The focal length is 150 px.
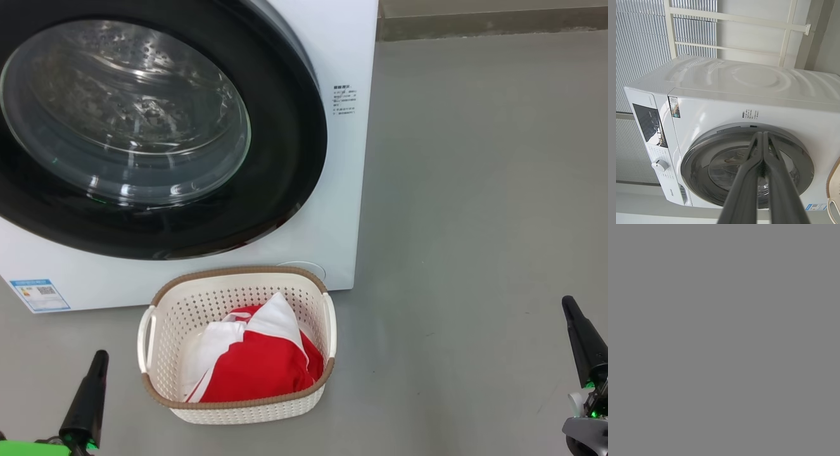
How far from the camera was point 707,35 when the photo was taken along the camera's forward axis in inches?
52.53

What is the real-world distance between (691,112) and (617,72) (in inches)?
60.39

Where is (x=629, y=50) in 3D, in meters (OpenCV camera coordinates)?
(-0.846, -0.535, 1.529)

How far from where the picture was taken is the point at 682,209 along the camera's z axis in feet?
6.354

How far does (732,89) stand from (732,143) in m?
0.174

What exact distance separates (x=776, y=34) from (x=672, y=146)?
116.1 centimetres

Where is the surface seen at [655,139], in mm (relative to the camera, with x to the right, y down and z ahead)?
(-240, 94, 557)

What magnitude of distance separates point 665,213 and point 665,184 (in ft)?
5.557

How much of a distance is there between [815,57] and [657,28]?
1.276 metres

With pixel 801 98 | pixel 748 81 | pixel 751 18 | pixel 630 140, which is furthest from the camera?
pixel 630 140

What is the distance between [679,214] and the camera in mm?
1923

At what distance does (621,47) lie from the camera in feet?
5.023

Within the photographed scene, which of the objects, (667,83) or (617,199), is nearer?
(667,83)

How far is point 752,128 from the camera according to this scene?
44.5 cm

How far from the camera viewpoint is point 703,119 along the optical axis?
48.4 cm

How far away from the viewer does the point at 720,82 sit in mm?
563

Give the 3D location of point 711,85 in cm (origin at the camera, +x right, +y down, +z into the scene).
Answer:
(-5.2, -8.8, 53.4)

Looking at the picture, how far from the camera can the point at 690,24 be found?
131.5 cm

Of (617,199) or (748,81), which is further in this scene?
(617,199)

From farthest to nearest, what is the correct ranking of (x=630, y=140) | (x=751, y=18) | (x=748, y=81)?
1. (x=630, y=140)
2. (x=751, y=18)
3. (x=748, y=81)

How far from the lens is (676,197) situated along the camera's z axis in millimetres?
704

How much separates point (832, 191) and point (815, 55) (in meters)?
0.934

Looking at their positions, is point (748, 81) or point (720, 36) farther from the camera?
point (720, 36)
